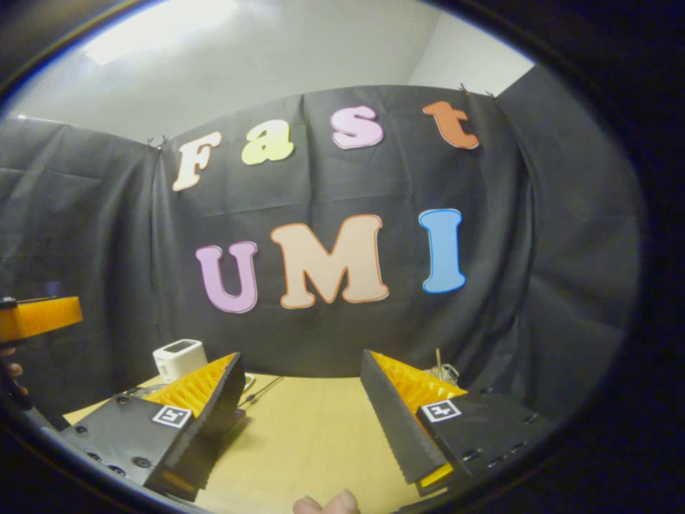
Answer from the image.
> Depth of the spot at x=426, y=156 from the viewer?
72.2 centimetres
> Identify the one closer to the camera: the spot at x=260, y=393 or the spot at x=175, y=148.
the spot at x=260, y=393
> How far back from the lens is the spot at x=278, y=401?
58.9 centimetres
